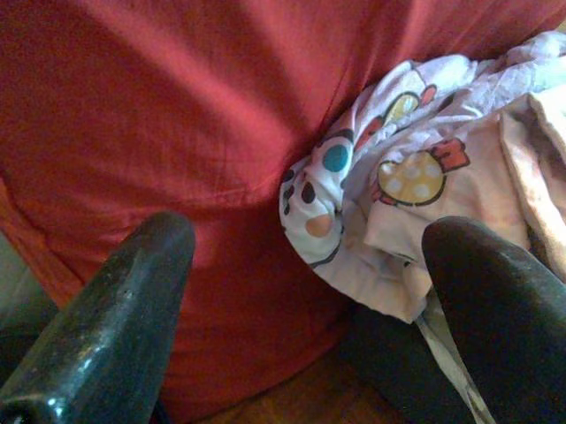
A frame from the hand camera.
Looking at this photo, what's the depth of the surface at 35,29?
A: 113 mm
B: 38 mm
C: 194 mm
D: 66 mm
A
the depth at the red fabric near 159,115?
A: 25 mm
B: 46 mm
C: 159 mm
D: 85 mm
C
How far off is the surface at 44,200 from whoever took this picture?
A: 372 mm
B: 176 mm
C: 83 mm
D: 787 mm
B
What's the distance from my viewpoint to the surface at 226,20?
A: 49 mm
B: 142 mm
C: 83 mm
B
